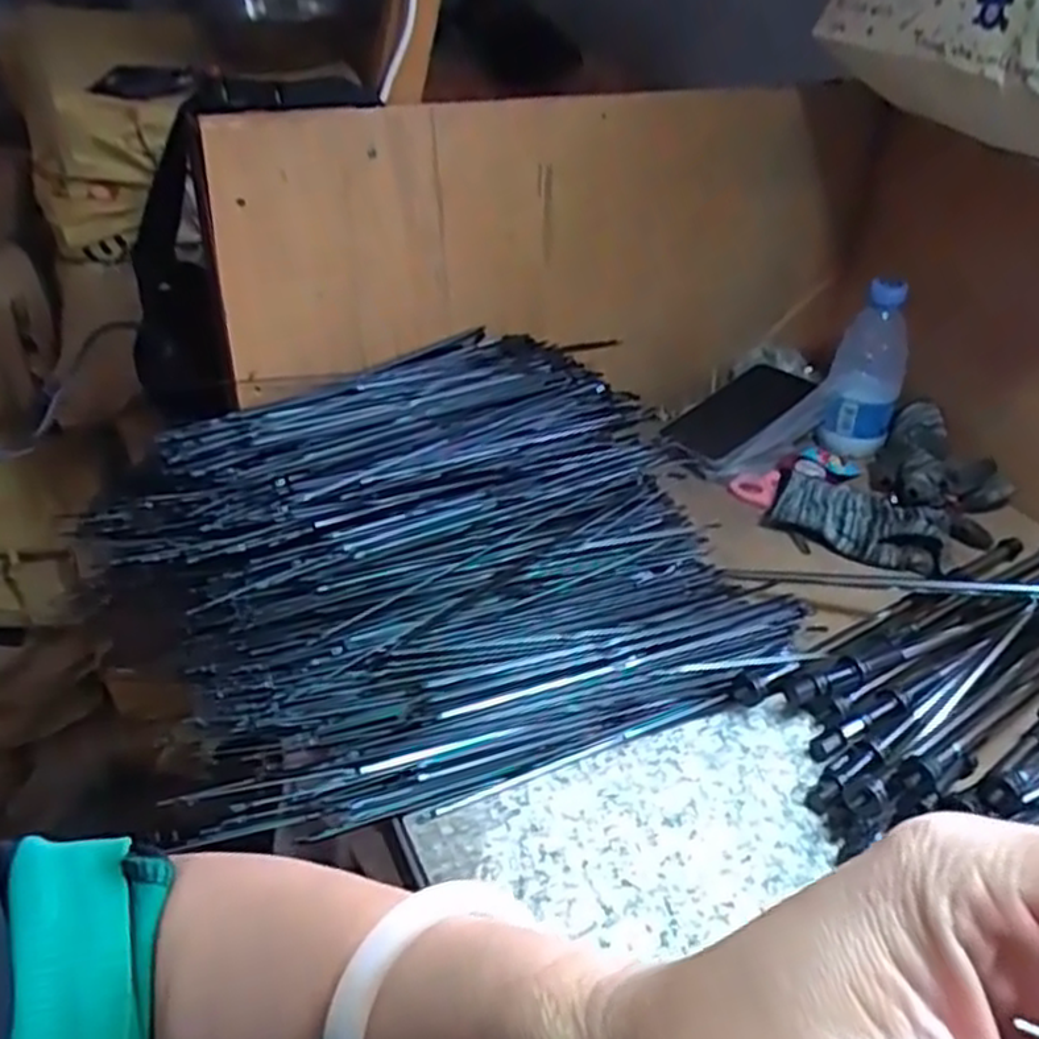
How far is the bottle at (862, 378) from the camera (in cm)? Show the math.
Edge pixels: (894, 279), (841, 455)
Physical span ~ 15.9 cm
Span in pixels = sqrt((894 - 841)**2 + (455 - 279)**2) = 184 px
Focal length ~ 890 px
Depth = focal length * physical span / span in pixels = 890 * 15.9 / 184 = 76.9 cm
